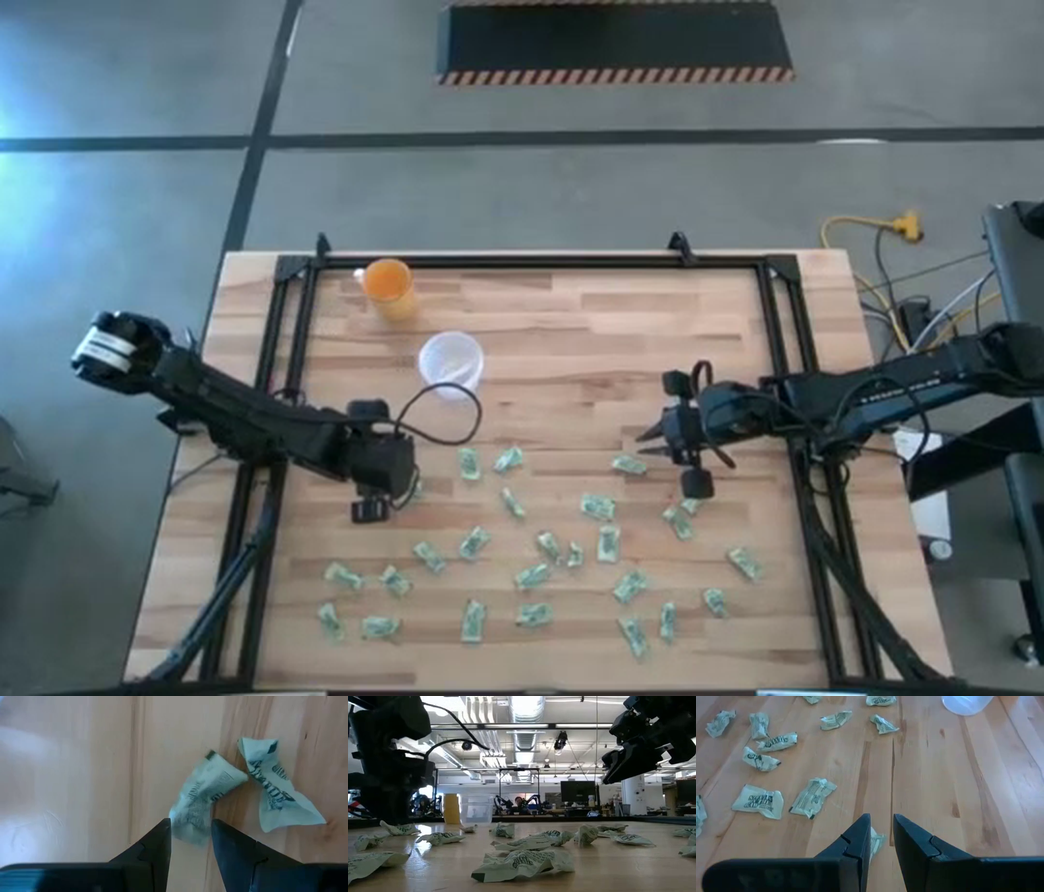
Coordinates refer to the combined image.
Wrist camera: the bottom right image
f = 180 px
Query: How far forward, along the gripper's axis, is the sachet scrap @ <876, 842> from the tips of the jaws? Roughly is fine.
Result: around 67 mm
Query: how far left right up down to get on the sachet scrap @ <876, 842>
Roughly is fine.
Result: left by 2 mm / down by 64 mm
